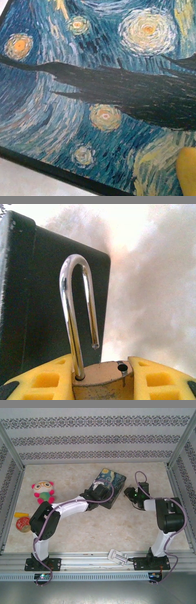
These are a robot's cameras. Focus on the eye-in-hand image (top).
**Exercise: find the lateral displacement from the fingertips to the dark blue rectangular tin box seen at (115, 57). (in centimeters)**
Right 2.4 centimeters

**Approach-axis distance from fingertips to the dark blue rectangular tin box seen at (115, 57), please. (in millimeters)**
38 millimeters

